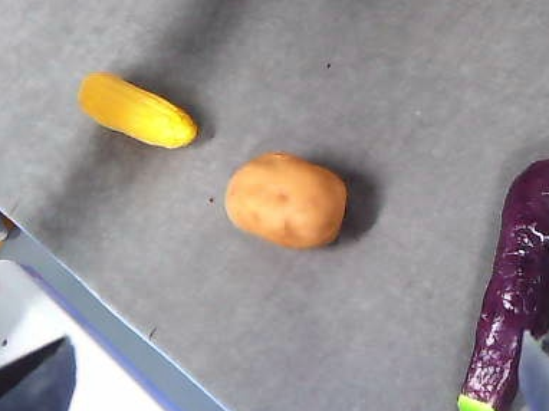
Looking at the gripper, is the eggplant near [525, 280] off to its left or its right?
Right.
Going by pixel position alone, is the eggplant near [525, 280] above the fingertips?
Yes.
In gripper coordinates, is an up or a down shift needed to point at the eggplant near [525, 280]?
Down.
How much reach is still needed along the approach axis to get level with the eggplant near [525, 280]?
20.1 cm.
